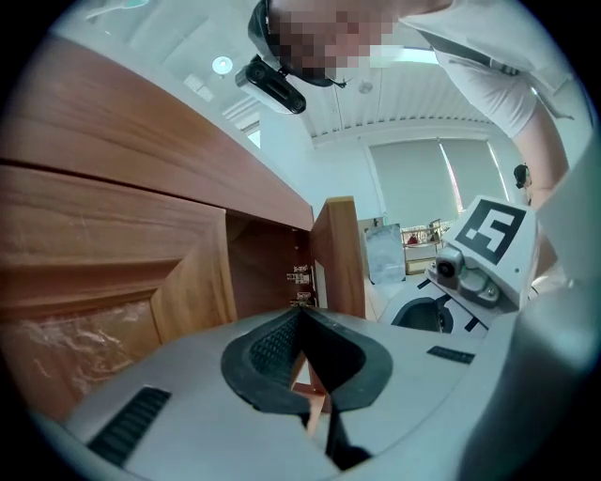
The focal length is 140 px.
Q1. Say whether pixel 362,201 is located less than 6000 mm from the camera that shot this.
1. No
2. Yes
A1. 2. Yes

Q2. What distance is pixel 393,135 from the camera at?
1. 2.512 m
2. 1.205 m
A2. 1. 2.512 m

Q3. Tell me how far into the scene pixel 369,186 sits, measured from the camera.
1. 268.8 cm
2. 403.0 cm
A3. 1. 268.8 cm

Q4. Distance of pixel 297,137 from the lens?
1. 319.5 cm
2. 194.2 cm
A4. 1. 319.5 cm

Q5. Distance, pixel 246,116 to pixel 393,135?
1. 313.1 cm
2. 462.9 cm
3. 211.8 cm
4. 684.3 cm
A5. 2. 462.9 cm

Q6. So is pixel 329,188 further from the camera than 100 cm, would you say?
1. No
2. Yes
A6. 2. Yes

